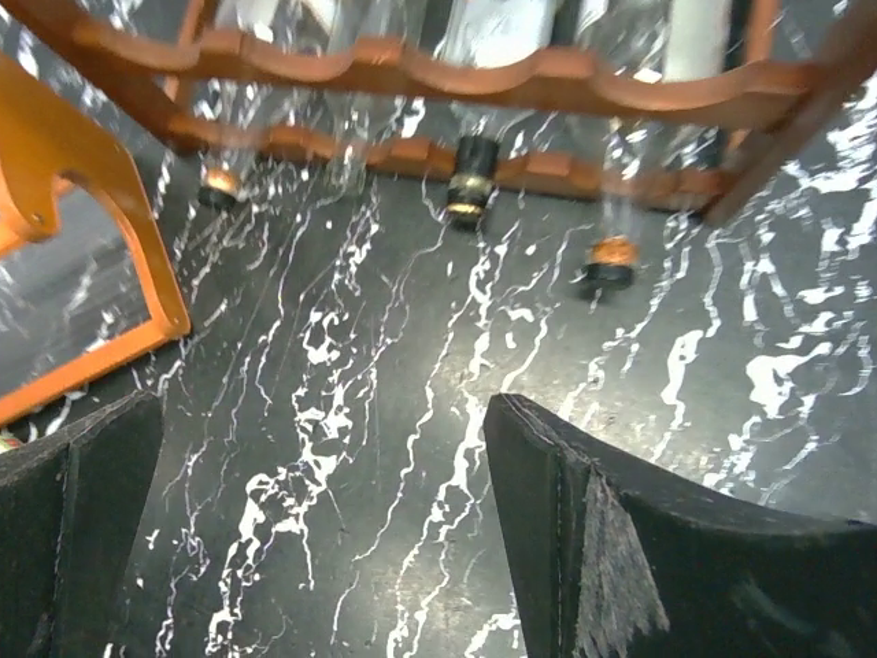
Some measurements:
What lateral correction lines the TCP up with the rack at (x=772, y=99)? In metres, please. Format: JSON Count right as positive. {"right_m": 0.200}
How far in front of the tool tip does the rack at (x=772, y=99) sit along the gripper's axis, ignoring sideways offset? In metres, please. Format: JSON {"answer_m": 0.169}
